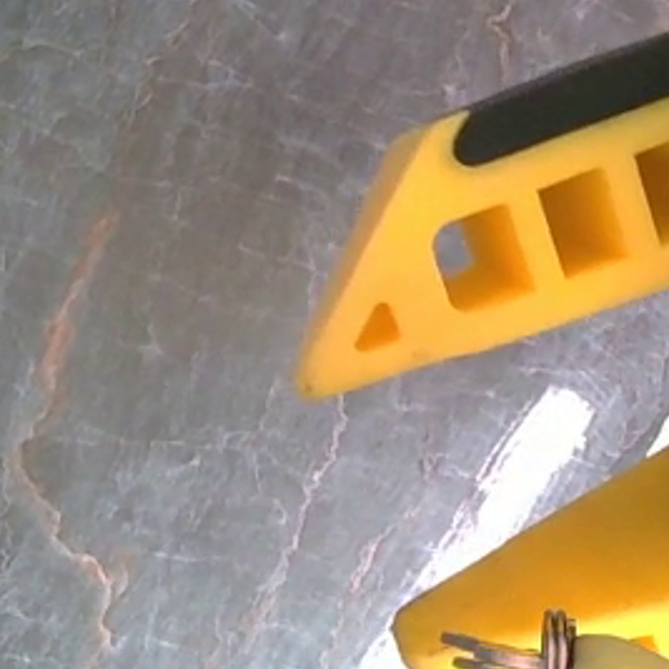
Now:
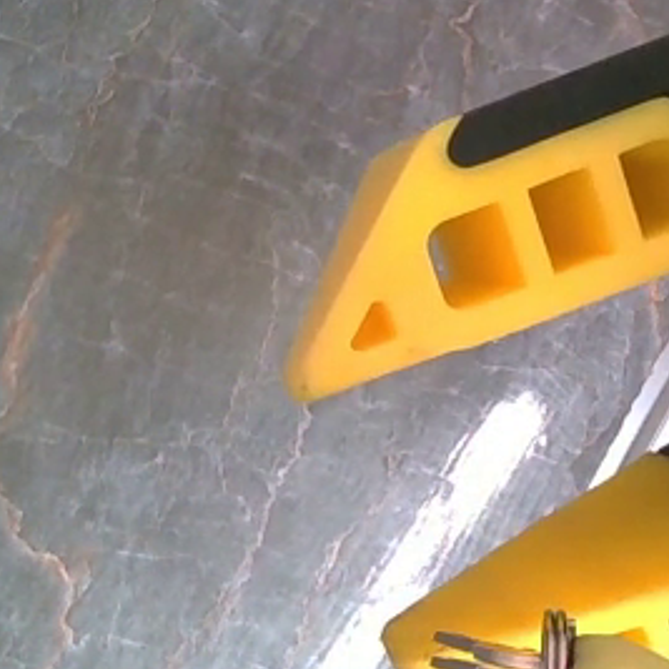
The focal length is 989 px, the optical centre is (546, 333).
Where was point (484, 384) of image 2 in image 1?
[521, 386]
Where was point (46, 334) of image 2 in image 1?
[84, 337]
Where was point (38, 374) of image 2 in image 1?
[77, 377]
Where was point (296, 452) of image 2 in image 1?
[332, 455]
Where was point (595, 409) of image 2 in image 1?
[633, 412]
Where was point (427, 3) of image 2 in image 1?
[464, 2]
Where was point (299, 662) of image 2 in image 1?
[334, 666]
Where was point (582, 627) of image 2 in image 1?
moved
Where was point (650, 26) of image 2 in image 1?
out of view
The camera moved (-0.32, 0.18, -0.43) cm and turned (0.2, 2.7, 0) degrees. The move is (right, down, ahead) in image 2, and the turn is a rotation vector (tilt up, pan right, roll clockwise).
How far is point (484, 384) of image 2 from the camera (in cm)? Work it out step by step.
In image 1: (521, 386)
Lens distortion: small
With the camera's turn undone = (521, 386) rotated by (-0.2, -2.7, 0) degrees = (474, 390)
Disparity in x = 474 − 484 = -10 px
Pixels from centre = 474 − 546 = -72 px
Depth = (focal length × move right − pixels from centre × move ahead) / disparity = (989 × (-0.32) − (-72) × (-0.43)) / (-10) = (-316.48 − 30.96) / (-10) = -347.44 / (-10) = 34.7 cm
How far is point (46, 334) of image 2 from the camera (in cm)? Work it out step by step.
In image 1: (84, 337)
Lens distortion: small
With the camera's turn undone = (84, 337) rotated by (-0.2, -2.7, 0) degrees = (26, 341)
Disparity in x = 26 − 46 = -20 px
Pixels from centre = 26 − 546 = -520 px
Depth = (focal length × move right − pixels from centre × move ahead) / disparity = (989 × (-0.32) − (-520) × (-0.43)) / (-20) = (-316.48 − 223.6) / (-20) = -540.08 / (-20) = 27.0 cm
